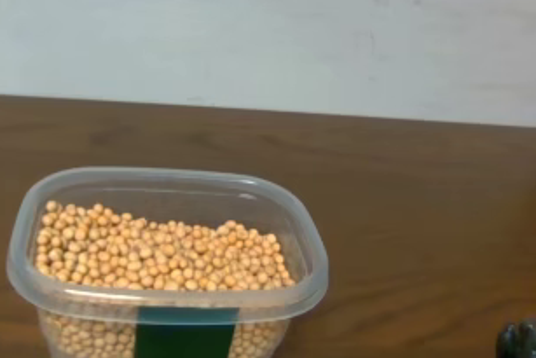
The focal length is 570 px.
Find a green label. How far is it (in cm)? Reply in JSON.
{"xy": [178, 350], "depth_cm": 27.6}
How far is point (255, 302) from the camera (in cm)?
26.4
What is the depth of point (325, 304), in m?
0.369
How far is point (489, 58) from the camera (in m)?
0.636
